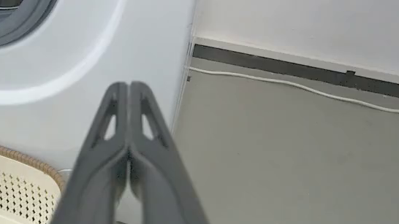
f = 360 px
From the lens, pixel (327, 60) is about 0.962 m away.
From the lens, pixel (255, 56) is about 0.977 m away.
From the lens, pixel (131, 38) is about 0.349 m away.
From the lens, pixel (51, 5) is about 0.361 m away.
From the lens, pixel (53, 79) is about 0.422 m away.
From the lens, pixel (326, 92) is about 0.984 m away.
